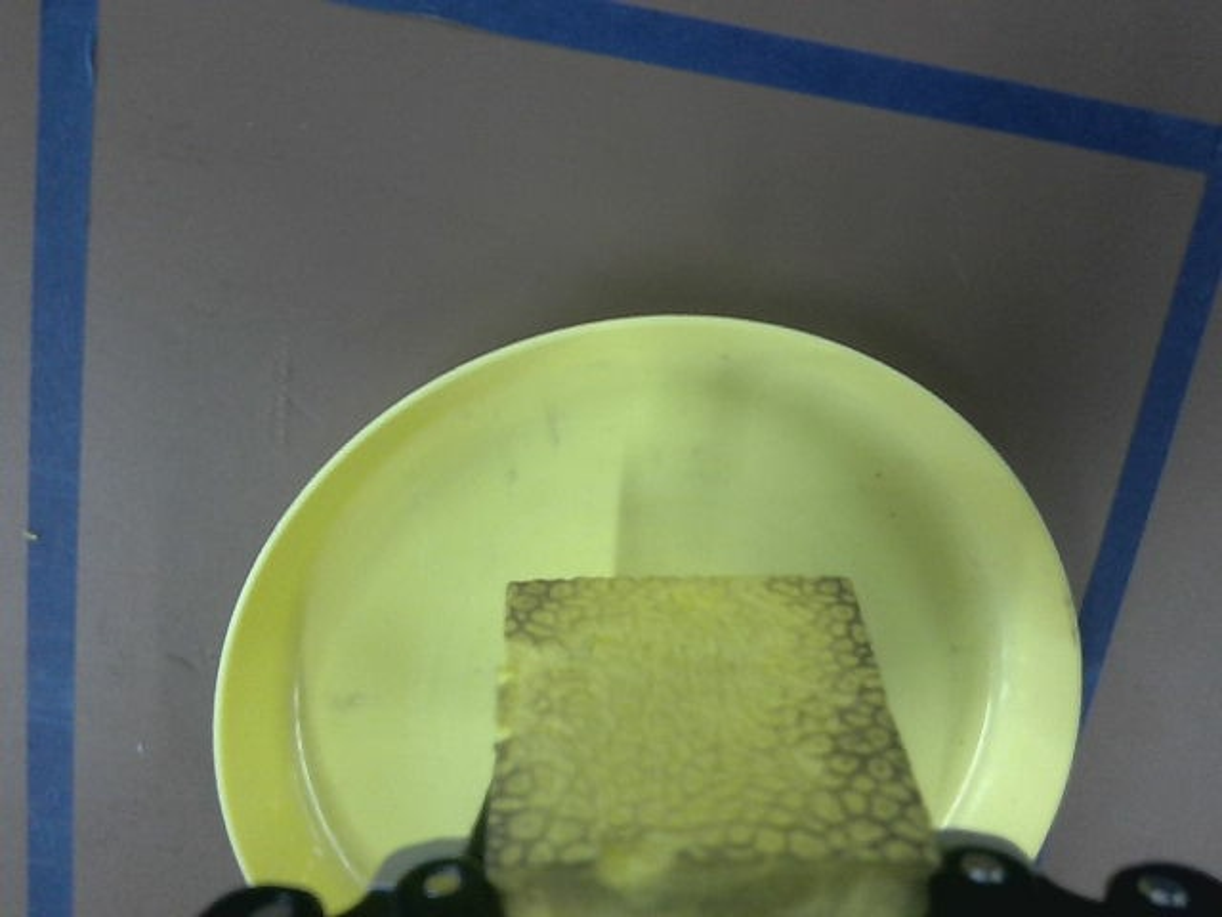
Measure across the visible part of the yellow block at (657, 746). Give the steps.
Physical size: about 5.8 cm
Edges: (495, 746), (904, 746)
Size in pixels = 904 - 495 = 409 px
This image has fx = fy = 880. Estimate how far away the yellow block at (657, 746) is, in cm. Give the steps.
Distance = focal length * physical size / size in pixels = 880 * 5.8 / 409 = 12.5 cm
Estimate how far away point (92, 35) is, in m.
0.16
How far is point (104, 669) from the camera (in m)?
0.19
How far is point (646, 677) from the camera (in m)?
0.14
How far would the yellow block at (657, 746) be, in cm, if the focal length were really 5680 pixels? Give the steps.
Distance = focal length * physical size / size in pixels = 5680 * 5.8 / 409 = 80.5 cm
